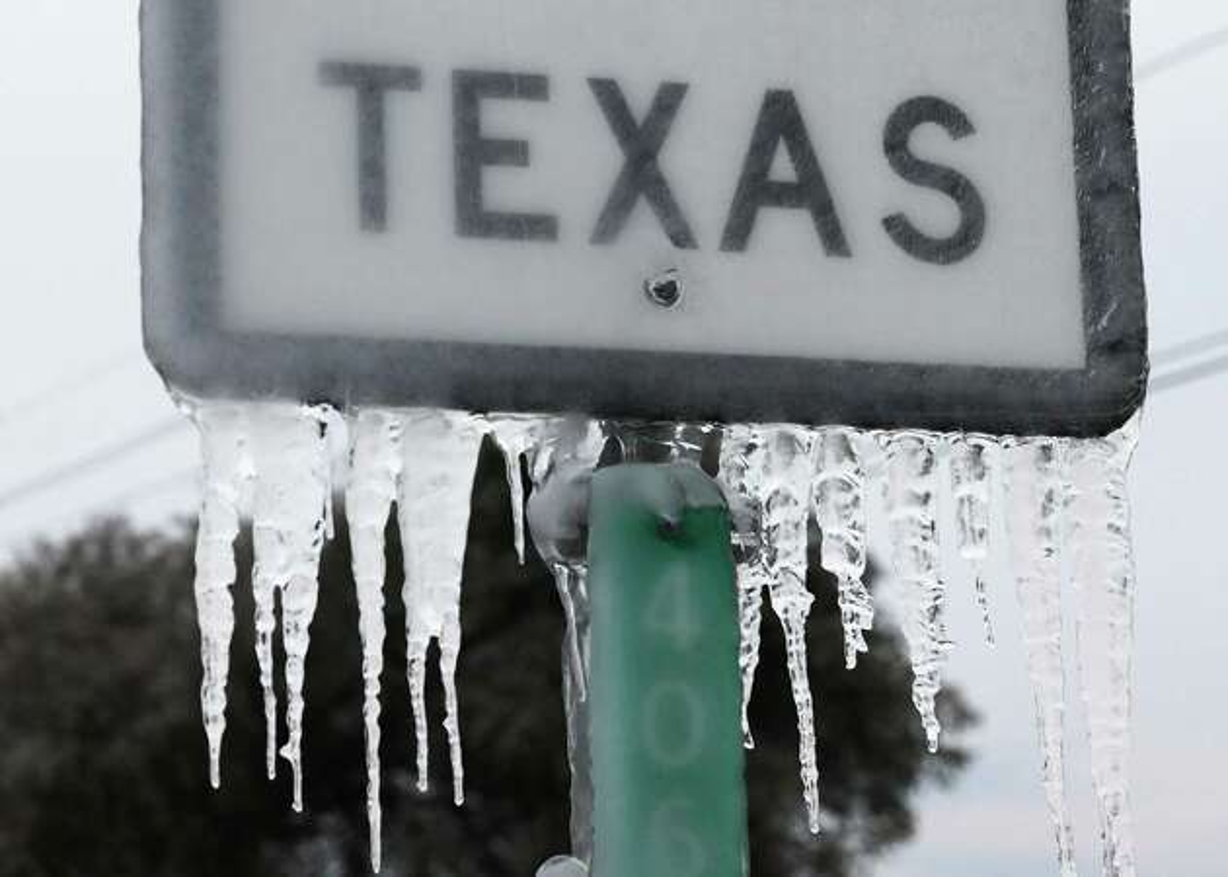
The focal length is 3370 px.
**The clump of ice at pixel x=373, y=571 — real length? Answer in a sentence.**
I'd put the clump of ice at pixel x=373, y=571 at 0.9 ft.

